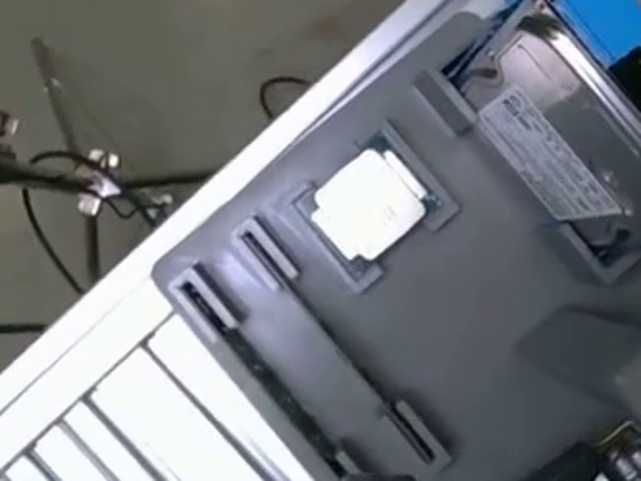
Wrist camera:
- Coming at the hard drive from the side opposite the square processor chip at pixel x=370, y=208: is that the right or left in the camera image?
a) left
b) right
- b)
- If the blue carrier were stacked directly on top of the square processor chip at pixel x=370, y=208, which way would the blue carrier have to shift sideways in the image: right or left?
a) right
b) left
- b)
- Stitching this image onto the left end of a panorama, would the blue carrier sit nearer the stitch line than the far edge?
a) no
b) yes
- b)
- One statement says the hard drive is right of the image centre; another says it is left. Which should be rejected, the second or the first?
a) the first
b) the second
- b)
- Which of the square processor chip at pixel x=370, y=208 or the blue carrier could the wrist camera touch with a shorter straight move?
a) the square processor chip
b) the blue carrier
- b)
